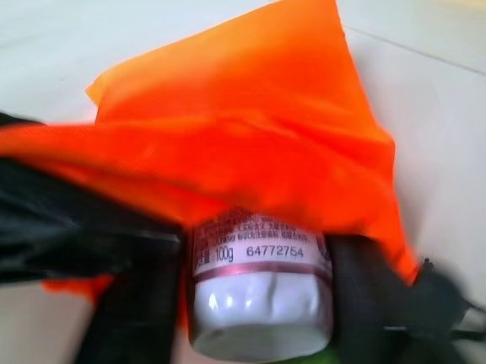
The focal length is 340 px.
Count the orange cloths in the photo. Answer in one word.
One
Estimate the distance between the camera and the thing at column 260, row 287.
6.5 cm
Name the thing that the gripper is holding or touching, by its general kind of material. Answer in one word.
Cloth
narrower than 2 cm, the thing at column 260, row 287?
No
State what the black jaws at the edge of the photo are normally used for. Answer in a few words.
Gripping and holding objects
